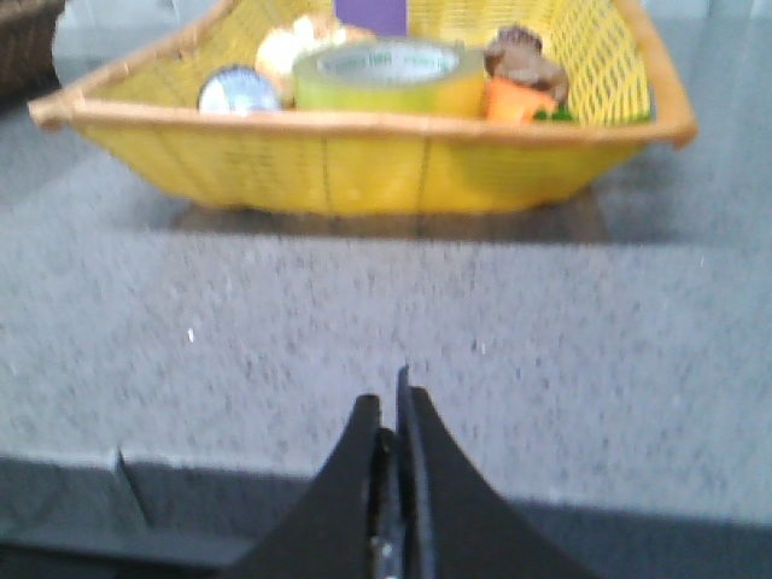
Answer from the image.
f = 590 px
Operator: how far do the fingers have to go forward to get to the yellow wicker basket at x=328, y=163
Reply in plain English.
Robot: 17.7 cm from the fingertips.
Operator: Hand frame: the tape at x=379, y=71's up/down offset from the tool axis? Reply in plain English.
Robot: A correction of 5.9 cm up.
Operator: The tape at x=379, y=71 — depth? Reply in plain English.
Robot: Around 39.1 cm.
Operator: Where does the yellow wicker basket sit laterally compared with the fingertips? Reply in plain English.
Robot: Probably 2.9 cm to the left.
Operator: To center the gripper's aim on the yellow wicker basket, which vertical direction in the camera picture? Reply in plain English.
Robot: Should be up.
